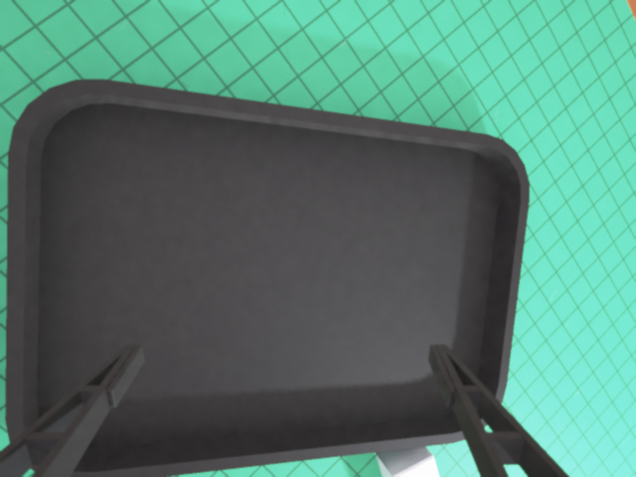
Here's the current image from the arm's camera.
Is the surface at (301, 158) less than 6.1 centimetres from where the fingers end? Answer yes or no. No.
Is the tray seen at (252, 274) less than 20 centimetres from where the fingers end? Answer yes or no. Yes.
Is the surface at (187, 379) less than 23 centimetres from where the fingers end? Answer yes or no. Yes.
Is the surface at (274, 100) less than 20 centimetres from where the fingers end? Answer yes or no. Yes.
